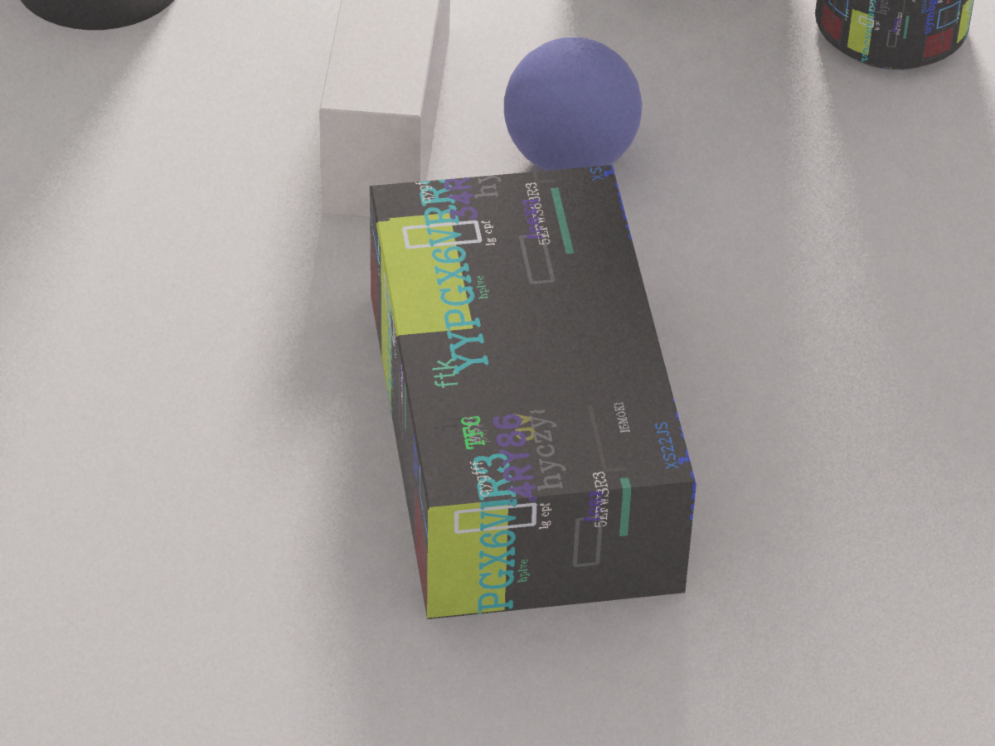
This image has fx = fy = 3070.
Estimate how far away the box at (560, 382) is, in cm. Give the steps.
Actual size ≈ 10.6 cm
Endpoints: (392, 412), (664, 365)
Size in pixels = √((664 − 392)² + (412 − 365)²) = 276 px
Distance = focal length × actual size ÷ size in pixels = 3070 × 10.6 ÷ 276 = 117.9 cm
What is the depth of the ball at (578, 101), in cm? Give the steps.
Actual size ≈ 5.6 cm
Endpoints: (503, 108), (640, 96)
Size in pixels = √((640 − 503)² + (108 − 96)²) = 138 px
Distance = focal length × actual size ÷ size in pixels = 3070 × 5.6 ÷ 138 = 124.6 cm
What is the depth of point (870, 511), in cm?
114.3
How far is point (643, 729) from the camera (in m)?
1.070
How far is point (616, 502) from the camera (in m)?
1.070
